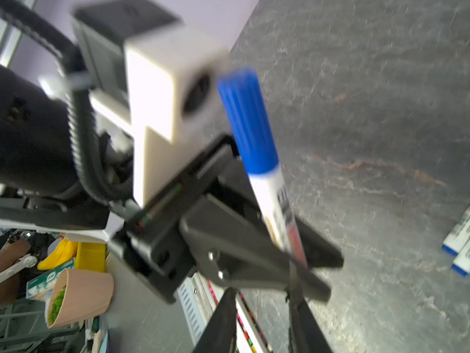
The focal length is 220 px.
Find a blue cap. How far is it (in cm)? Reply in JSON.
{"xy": [239, 86], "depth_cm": 6.8}
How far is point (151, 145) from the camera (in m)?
0.096
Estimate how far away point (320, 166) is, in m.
0.346
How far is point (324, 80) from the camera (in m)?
0.390
